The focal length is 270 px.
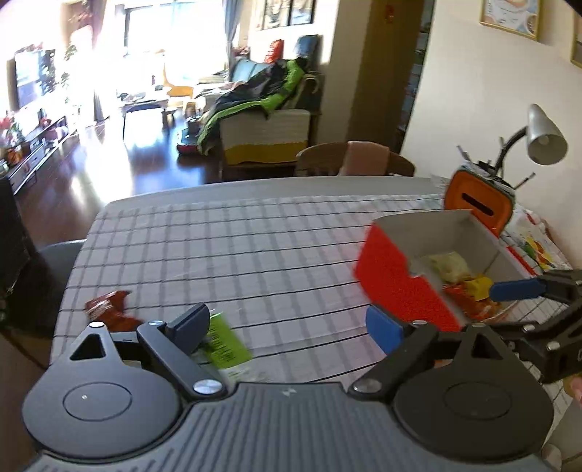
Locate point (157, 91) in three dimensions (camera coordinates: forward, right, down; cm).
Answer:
(302.7, -179.7, -207.4)

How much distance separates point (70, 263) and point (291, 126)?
175.0 cm

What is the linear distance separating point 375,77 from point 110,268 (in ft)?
8.325

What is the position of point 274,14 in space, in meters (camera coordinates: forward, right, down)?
(2.529, -0.165, -2.858)

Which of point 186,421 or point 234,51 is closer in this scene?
point 186,421

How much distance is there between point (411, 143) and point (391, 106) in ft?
4.916

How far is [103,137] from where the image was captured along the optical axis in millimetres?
3013

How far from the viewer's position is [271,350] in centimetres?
33.0

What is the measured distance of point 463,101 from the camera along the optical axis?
90.1 cm

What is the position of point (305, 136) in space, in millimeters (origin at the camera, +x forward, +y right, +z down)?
(2063, 139, -843)

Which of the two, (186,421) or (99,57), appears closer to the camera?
(186,421)

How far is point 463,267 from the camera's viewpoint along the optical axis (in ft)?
1.402

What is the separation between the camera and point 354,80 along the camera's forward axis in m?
1.976

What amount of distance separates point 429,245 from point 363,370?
29.8 centimetres

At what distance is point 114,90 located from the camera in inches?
129.08

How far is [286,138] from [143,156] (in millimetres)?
1674

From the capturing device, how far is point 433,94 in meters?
1.044

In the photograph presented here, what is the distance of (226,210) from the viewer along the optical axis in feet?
1.811

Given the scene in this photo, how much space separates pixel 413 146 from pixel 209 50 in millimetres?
4111

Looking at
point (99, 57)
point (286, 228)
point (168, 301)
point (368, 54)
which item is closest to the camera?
point (168, 301)

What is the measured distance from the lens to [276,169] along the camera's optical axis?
7.159ft

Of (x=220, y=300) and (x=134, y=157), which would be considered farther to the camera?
(x=134, y=157)

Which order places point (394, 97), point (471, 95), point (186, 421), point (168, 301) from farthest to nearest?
1. point (394, 97)
2. point (471, 95)
3. point (168, 301)
4. point (186, 421)
